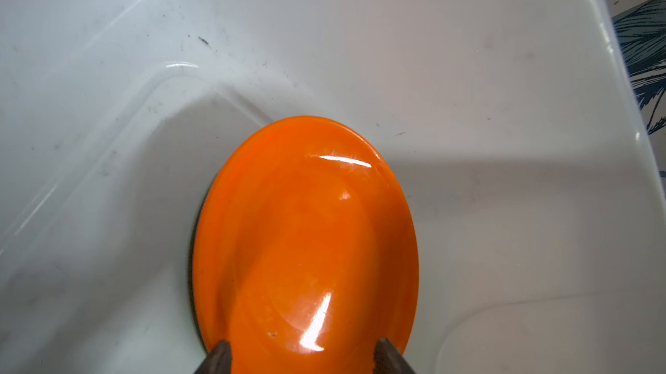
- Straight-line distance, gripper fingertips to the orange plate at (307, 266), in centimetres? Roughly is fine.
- 5 centimetres
